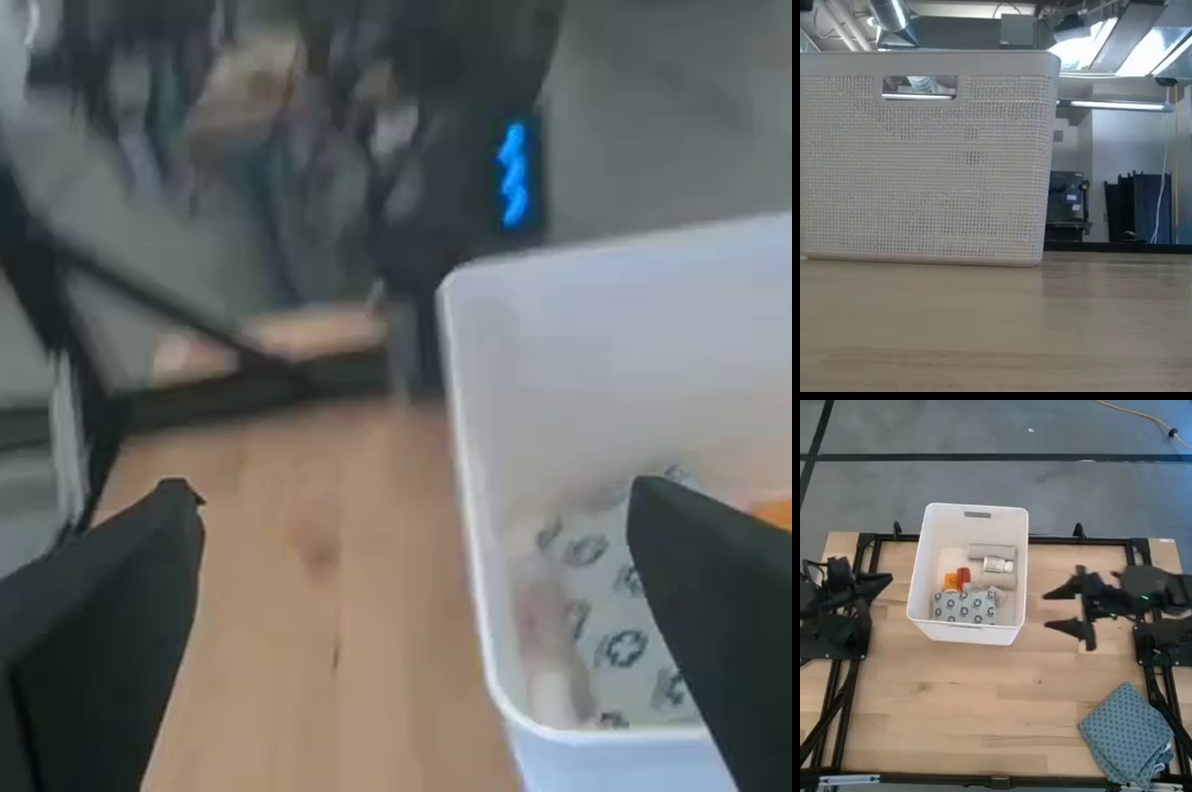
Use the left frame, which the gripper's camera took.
How far forward until the jaws are level with the white rectangular plastic bin at (541, 441) in cm? No need to be exact. Reply in plain English.
I'd say 36 centimetres.
How far forward until the jaws are level with the white blue-dotted soft pack at (597, 616) in cm? No need to be exact. Reply in plain English.
I'd say 29 centimetres.
Where does the white blue-dotted soft pack at (597, 616) lie vertically with respect to the gripper's line of approach, according to the wrist camera in cm? No need to be exact. Reply in plain English.
Around 25 centimetres down, I think.
gripper to the white rectangular plastic bin at (541, 441): go left or go right? Reply in plain English.
Going by the photo, right.
Which way is the white blue-dotted soft pack at (597, 616), left or right of the gripper jaws? Reply in plain English.
Right, as far as I can tell.
